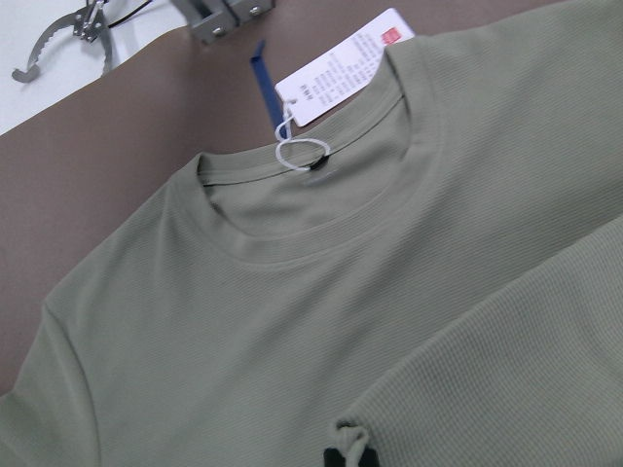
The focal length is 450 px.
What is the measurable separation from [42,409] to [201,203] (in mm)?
201

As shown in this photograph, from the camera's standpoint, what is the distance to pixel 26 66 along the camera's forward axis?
555 millimetres

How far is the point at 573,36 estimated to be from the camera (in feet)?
0.91

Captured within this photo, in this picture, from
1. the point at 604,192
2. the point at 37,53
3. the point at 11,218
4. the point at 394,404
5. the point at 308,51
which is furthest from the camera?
the point at 37,53

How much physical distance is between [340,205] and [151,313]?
0.16 meters

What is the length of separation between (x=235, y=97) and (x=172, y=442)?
0.25 m

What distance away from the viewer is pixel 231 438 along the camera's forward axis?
29.2 cm

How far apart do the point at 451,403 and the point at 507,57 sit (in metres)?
0.22

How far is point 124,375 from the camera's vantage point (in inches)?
12.83

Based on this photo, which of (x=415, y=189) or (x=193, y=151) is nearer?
(x=415, y=189)

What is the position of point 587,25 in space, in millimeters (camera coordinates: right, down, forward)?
(169, -127, 275)

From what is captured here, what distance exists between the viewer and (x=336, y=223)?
299mm

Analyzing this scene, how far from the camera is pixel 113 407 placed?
1.061 ft

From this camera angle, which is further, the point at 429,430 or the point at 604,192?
the point at 604,192

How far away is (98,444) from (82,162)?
0.725ft

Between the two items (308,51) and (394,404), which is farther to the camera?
(308,51)

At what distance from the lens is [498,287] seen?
260mm

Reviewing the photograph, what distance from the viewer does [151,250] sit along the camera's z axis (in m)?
0.34

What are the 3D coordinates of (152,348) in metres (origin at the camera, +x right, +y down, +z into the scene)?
(-0.115, 0.084, 0.324)

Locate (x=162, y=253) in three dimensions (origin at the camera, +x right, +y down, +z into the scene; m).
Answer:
(-0.112, 0.016, 0.336)

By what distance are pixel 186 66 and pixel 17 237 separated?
8.10 inches

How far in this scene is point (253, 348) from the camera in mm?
300

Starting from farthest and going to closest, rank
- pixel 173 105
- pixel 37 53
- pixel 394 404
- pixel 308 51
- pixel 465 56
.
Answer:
pixel 37 53 → pixel 173 105 → pixel 308 51 → pixel 465 56 → pixel 394 404
